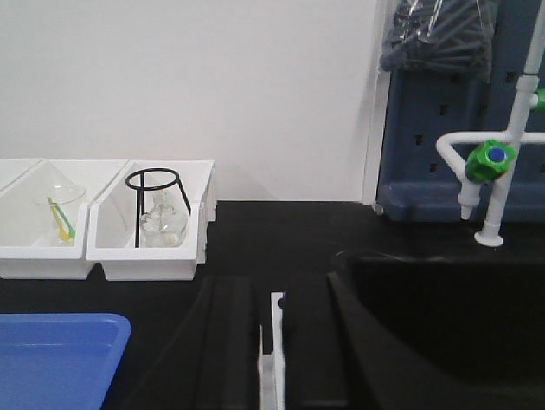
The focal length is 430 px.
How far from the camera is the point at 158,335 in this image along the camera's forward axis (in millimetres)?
542

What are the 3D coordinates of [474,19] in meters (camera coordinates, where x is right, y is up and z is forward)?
(0.300, 0.276, 0.635)

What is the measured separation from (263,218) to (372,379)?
0.735 m

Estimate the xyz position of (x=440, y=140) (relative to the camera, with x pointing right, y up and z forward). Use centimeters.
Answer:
(24.5, 9.3, 62.5)

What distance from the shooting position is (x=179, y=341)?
0.087m

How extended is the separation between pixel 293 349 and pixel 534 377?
2.848 ft

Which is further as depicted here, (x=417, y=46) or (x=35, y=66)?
(x=35, y=66)

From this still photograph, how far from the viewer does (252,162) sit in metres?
0.838

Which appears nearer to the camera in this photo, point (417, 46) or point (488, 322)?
point (417, 46)

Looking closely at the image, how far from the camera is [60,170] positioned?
30.76 inches

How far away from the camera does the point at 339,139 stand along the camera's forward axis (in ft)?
2.668

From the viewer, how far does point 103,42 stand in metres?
0.739

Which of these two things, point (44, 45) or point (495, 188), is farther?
point (44, 45)

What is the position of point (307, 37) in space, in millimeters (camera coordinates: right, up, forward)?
(60, 288, 732)

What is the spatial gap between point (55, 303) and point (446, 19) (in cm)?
69.4

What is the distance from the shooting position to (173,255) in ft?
1.948

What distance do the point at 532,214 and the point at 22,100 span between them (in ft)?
3.075

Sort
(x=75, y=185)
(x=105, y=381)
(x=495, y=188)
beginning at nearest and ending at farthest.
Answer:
1. (x=105, y=381)
2. (x=495, y=188)
3. (x=75, y=185)

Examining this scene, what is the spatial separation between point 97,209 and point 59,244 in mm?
147

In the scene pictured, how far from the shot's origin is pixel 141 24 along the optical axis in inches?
28.56

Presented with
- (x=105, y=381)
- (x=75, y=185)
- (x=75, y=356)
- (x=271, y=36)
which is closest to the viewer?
(x=105, y=381)

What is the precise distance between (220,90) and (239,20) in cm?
12.5

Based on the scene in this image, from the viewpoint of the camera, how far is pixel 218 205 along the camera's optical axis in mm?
855
